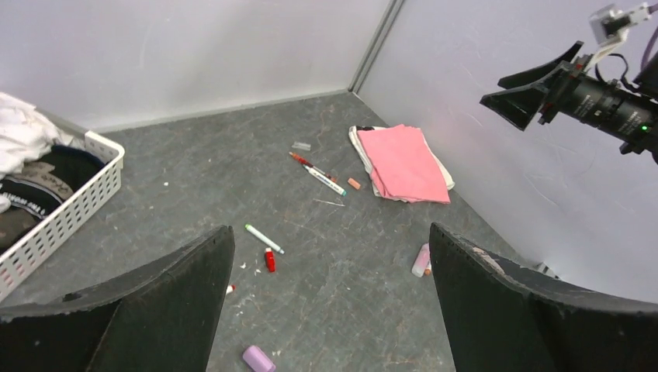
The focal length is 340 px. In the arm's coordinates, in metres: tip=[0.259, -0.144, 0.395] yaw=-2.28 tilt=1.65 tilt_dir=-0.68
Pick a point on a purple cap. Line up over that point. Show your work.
Purple cap: pixel (254, 356)
Spot straight below the gripper: below the image
Gap right in the image ~ 0.026 m
Gap up in the image ~ 0.055 m
Image right, in the arm's axes = (cos(yaw), sin(yaw)) = (cos(-2.28), sin(-2.28)) = (-0.651, -0.759)
Image up, in the arm's axes = (-sin(yaw), cos(yaw)) = (0.759, -0.651)
Move = gap right * image right + gap up * image up = 0.026 * (-0.651, -0.759) + 0.055 * (0.759, -0.651) = (0.025, -0.056) m
Target = tip + move = (0.259, -0.144) + (0.025, -0.056) = (0.284, -0.200) m
Length of the move = sqrt(0.025**2 + (-0.056)**2) = 0.061 m
Lined up before moving (within 0.02 m)? 0.061 >= 0.02, so no
